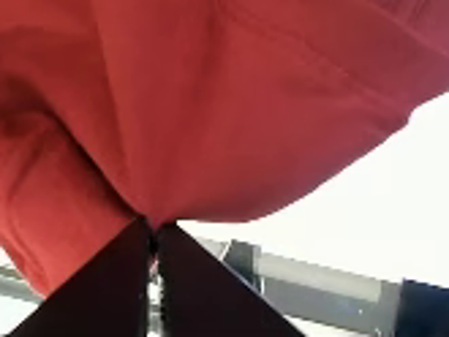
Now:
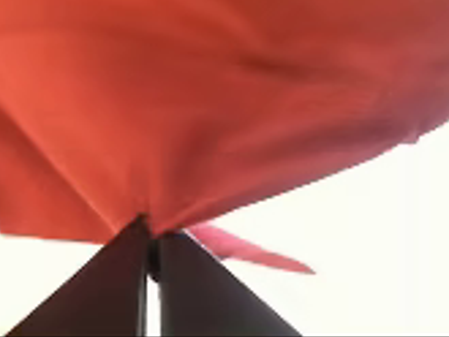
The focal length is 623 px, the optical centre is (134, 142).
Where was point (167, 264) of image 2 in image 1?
on the gripper
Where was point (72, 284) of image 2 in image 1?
on the gripper
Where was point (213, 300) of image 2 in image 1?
on the gripper
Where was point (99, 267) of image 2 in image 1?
on the gripper
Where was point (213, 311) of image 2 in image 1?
on the gripper
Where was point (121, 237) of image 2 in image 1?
on the gripper
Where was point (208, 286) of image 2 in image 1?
on the gripper
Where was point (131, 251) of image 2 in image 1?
on the gripper
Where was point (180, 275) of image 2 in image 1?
on the gripper
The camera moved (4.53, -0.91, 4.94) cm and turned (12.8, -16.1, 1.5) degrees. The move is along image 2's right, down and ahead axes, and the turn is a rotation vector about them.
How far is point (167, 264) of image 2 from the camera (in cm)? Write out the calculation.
Same point in image 1: it moves with the camera, so can't triangulate
Estimated depth ~ 13.1 cm
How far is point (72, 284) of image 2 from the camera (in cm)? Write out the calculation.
Same point in image 1: it moves with the camera, so can't triangulate
Estimated depth ~ 11.9 cm
